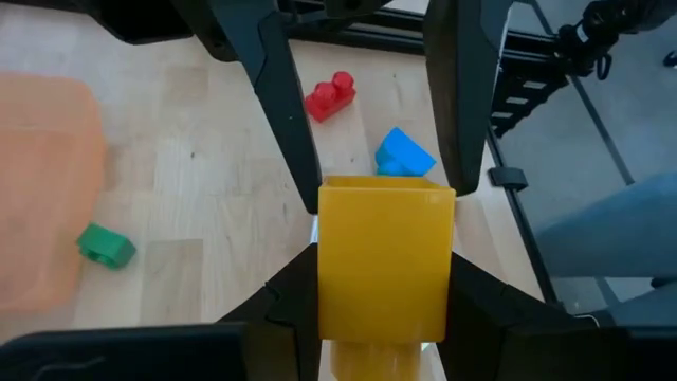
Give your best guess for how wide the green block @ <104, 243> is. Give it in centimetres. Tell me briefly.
The green block @ <104, 243> is approximately 2.8 centimetres in width.
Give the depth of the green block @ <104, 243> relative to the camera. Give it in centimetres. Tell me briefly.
Seen from the camera, the green block @ <104, 243> lies at a depth of 27.0 centimetres.
